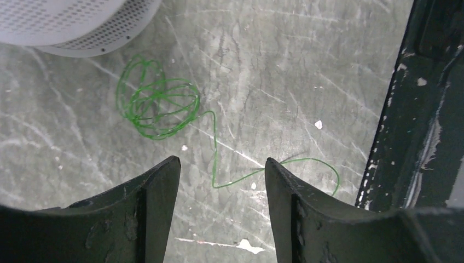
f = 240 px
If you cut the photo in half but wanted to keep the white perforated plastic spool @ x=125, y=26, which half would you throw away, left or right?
Right

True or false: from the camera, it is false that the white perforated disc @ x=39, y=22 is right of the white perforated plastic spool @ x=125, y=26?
True

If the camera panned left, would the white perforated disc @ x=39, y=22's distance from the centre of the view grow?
No

